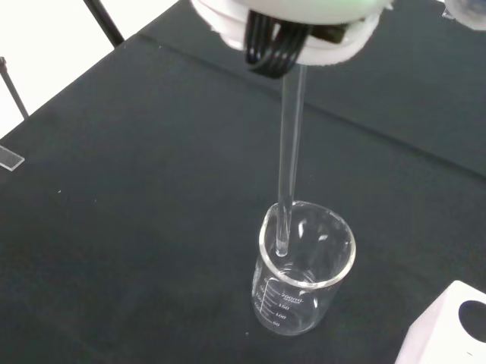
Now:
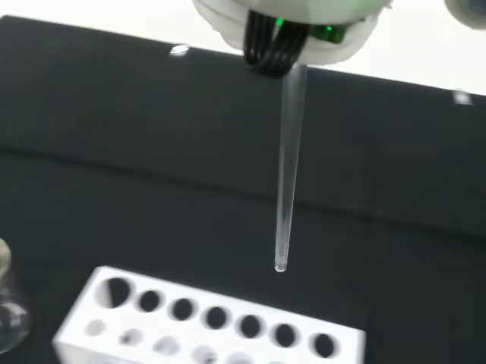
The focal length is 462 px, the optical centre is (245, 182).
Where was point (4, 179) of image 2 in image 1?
[280, 132]
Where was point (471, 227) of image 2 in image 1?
out of view
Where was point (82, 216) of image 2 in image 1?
[365, 194]
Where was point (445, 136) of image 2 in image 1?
out of view
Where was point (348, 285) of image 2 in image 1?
out of view
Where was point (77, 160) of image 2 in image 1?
[353, 126]
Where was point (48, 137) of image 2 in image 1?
[321, 93]
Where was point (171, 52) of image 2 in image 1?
[447, 15]
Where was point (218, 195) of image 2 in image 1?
out of view
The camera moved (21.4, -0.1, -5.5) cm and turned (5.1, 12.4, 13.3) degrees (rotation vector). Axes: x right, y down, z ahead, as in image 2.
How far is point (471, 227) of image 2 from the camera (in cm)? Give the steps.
Same point in image 1: out of view, so can't triangulate
Depth by eye ≈ 58.8 cm
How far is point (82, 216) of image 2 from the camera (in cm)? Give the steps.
Same point in image 1: (365, 194)
Lens distortion: small
With the camera's turn undone = (365, 194) rotated by (-5.1, -12.4, -13.3) degrees = (268, 218)
Disparity in x = 268 - 82 = 186 px
Pixels from centre = 268 - 245 = 23 px
Depth = (focal length × move right - pixels from centre × move ahead) / disparity = (462 × 21.4 - 23 × (-5.5)) / 186 = (9886.8 - (-126.5)) / 186 = 10013.3 / 186 = 53.8 cm
